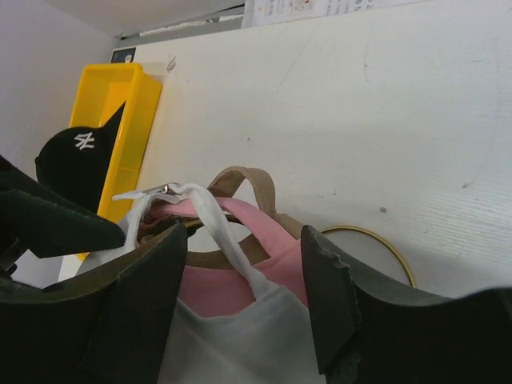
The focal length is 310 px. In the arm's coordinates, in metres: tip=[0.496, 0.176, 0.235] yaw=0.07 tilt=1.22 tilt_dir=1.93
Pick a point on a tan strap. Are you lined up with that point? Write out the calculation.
Tan strap: pixel (230, 179)
Where the gripper would land, going straight down: (265, 235)
Offset right in the picture ≈ -0.032 m
Offset up in the picture ≈ 0.037 m
Picture right, in the arm's axes = (cos(yaw), sin(yaw)) = (cos(0.07), sin(0.07)) = (0.998, 0.070)
Picture up, in the arm's axes = (-sin(yaw), cos(yaw)) = (-0.070, 0.998)
Move = offset right × picture right + offset up × picture up = -0.032 × (0.998, 0.070) + 0.037 × (-0.070, 0.998) = (-0.035, 0.035) m
New position = tip + move = (0.496, 0.176) + (-0.035, 0.035) = (0.461, 0.211) m
Distance to move = √((-0.035)² + 0.035²) = 0.049 m
Lined up (within 0.02 m)? 0.049 ≥ 0.02, so no
